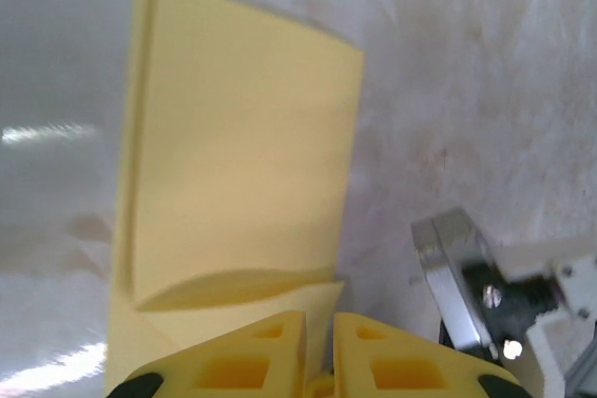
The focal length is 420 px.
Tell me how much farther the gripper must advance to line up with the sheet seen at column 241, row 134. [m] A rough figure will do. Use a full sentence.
In the gripper's forward direction, the gap from the tips to the sheet seen at column 241, row 134 measures 0.07 meters.
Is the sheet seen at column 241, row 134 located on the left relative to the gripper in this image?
Yep.
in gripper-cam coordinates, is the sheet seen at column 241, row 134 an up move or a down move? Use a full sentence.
As shown by the wrist cam, the gripper reaches the sheet seen at column 241, row 134 in aim by moving up.
